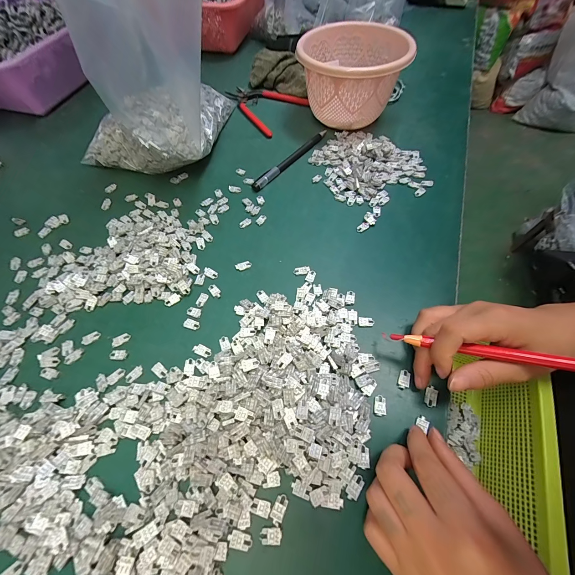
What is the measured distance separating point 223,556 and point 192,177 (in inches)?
15.03

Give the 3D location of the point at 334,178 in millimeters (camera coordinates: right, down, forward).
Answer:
(61, -142, 344)

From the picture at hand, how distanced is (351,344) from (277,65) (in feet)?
1.58

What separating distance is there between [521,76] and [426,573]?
2578 mm

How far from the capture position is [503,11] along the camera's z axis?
4.956 feet

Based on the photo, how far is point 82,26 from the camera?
238mm

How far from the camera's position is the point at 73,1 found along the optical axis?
0.22 metres

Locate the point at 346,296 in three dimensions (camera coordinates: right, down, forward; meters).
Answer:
(0.057, 0.009, 0.256)

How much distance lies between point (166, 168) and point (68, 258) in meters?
0.16

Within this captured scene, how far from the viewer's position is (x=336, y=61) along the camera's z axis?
1.381 ft

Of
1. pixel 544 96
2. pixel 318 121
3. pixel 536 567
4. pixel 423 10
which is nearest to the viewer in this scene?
pixel 536 567

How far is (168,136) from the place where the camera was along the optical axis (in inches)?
12.73

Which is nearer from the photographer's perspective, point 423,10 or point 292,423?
point 292,423

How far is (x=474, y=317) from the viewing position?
0.18 m

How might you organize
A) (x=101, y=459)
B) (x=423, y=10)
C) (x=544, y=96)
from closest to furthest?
(x=101, y=459) → (x=423, y=10) → (x=544, y=96)

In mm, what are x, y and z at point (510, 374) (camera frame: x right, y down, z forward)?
(150, 59, 179)

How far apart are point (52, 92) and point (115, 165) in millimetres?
232

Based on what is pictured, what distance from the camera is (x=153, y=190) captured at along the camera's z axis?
0.34 m

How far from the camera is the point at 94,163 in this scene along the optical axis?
0.37 m

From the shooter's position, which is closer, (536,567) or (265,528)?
(536,567)

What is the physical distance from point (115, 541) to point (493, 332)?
0.921 feet

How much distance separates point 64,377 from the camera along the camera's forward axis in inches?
9.01

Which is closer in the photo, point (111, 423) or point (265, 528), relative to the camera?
point (265, 528)
